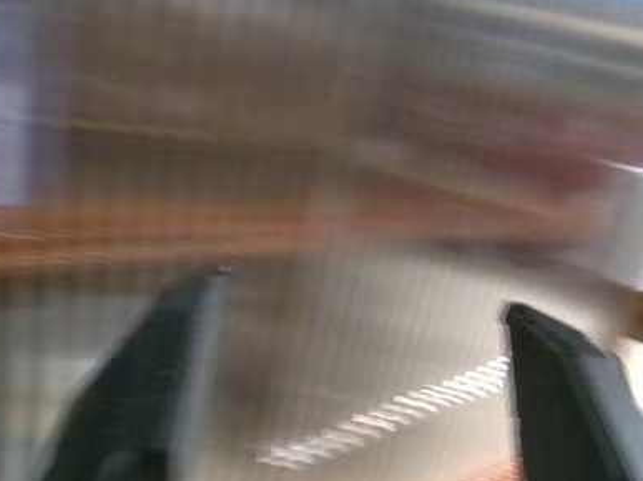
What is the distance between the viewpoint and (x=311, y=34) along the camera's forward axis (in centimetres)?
18.8

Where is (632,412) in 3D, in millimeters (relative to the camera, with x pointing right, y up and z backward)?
(40, -22, -83)

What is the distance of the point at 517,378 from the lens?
0.103 metres

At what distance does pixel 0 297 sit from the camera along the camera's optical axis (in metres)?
0.166

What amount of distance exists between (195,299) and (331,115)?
12.1 centimetres

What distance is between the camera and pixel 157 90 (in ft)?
0.551

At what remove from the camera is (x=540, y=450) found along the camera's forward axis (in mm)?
93

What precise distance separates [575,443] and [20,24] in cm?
13.8

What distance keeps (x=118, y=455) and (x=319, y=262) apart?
0.510 feet

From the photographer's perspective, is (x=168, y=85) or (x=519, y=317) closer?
(x=519, y=317)

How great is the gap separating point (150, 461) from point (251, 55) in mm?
130

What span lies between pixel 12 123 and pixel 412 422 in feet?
0.722

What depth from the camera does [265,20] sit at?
17.8 cm

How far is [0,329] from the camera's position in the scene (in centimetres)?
16.9

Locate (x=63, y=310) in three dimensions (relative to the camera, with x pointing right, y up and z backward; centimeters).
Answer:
(-7.0, -1.9, -17.7)

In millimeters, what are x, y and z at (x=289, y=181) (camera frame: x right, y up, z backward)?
(-10, 18, -206)

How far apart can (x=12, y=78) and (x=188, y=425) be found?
0.339 feet

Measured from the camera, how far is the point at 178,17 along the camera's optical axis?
16.4 cm

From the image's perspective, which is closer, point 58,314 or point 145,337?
point 145,337

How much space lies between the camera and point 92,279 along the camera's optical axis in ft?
0.585
